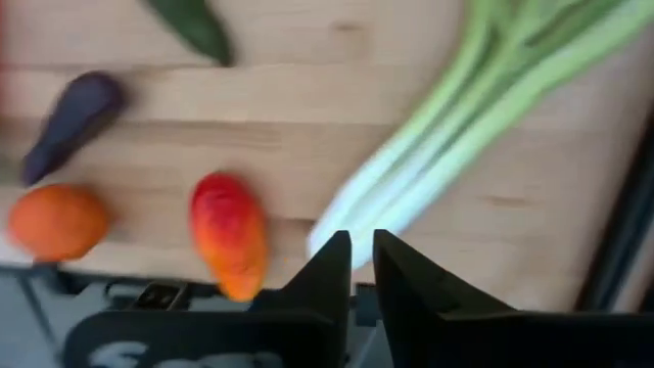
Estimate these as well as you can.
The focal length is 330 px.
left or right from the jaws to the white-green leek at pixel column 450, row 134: Right
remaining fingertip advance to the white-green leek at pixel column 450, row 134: 15cm
